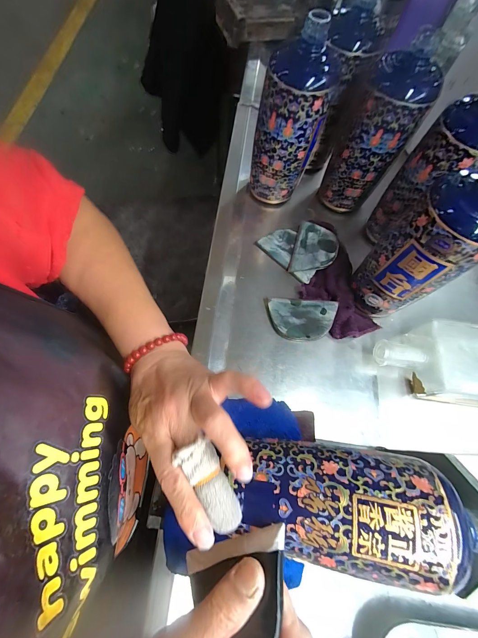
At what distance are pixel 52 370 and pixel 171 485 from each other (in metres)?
0.112

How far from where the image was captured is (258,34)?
62.6cm

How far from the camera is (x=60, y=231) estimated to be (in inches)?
9.59

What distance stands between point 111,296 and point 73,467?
0.151 metres

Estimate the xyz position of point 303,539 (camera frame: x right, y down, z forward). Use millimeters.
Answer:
(42, 147, 168)

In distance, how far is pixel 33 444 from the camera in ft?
0.488

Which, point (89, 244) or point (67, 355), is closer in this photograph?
point (67, 355)

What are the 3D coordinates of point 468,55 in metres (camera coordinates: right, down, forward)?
(0.324, -0.370, 0.450)

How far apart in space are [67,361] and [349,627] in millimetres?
361

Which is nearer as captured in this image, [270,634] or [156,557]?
[270,634]

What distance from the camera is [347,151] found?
394 millimetres

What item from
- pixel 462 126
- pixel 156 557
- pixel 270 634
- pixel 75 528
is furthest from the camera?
pixel 462 126

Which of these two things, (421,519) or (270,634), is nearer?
(270,634)

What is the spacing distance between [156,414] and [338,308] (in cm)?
27.7

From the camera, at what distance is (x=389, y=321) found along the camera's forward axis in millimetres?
396

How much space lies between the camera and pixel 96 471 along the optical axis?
0.593 feet

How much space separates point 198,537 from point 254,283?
0.992 feet

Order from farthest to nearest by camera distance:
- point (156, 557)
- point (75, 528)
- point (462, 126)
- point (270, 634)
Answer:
point (462, 126) > point (156, 557) > point (75, 528) > point (270, 634)

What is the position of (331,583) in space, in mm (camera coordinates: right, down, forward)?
(99, 285, 270)

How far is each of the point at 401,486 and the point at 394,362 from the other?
190 millimetres

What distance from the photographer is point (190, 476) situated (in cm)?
16.8

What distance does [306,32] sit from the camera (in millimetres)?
311

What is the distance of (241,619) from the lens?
5.39 inches
